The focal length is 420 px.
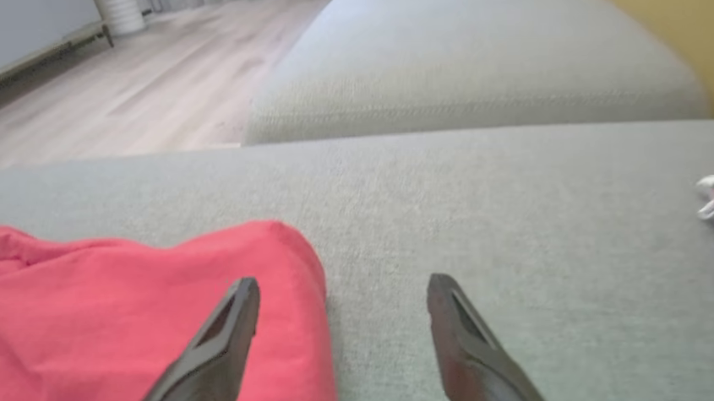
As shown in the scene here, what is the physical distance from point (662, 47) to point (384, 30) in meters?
0.346

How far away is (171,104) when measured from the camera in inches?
64.71

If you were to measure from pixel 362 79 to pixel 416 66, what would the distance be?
0.066m

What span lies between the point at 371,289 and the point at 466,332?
105 millimetres

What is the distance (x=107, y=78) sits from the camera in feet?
6.961

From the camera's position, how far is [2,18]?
1.957 meters

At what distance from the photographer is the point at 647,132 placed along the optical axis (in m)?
0.315

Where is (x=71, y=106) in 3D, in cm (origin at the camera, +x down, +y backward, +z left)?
(-41.6, -182.2, 126.0)

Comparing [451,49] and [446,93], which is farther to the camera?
[451,49]

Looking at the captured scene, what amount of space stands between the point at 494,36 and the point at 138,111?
1491 millimetres

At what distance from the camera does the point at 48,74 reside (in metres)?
2.385

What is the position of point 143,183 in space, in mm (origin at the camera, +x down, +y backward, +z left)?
(-13, -318, 166)

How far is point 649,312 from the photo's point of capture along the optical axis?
165 mm

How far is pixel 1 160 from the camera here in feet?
4.653

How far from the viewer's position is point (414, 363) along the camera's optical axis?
15.4 cm

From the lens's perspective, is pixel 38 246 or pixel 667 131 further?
pixel 667 131

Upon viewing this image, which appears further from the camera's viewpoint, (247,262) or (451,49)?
(451,49)

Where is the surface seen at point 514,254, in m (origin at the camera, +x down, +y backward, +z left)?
(0.026, -0.200, -0.075)

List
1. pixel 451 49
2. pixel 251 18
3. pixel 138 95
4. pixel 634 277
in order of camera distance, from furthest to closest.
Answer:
pixel 251 18
pixel 138 95
pixel 451 49
pixel 634 277

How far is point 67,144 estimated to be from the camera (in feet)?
4.778

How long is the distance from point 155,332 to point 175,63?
2309 mm

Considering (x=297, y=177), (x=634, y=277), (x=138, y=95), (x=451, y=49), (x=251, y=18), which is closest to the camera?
(x=634, y=277)

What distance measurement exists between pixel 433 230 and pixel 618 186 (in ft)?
0.371
